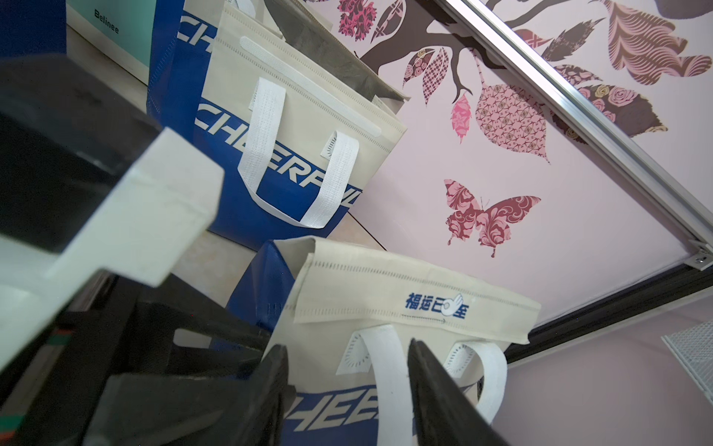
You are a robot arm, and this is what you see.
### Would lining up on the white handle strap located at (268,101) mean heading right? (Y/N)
N.

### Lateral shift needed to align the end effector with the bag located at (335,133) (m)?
left by 0.016

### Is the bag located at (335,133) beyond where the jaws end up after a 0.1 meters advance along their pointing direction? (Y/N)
Y.

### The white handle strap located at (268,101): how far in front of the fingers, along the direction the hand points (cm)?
19.4

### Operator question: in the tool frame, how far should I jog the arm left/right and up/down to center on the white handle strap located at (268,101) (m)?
left by 0.077; up by 0.071

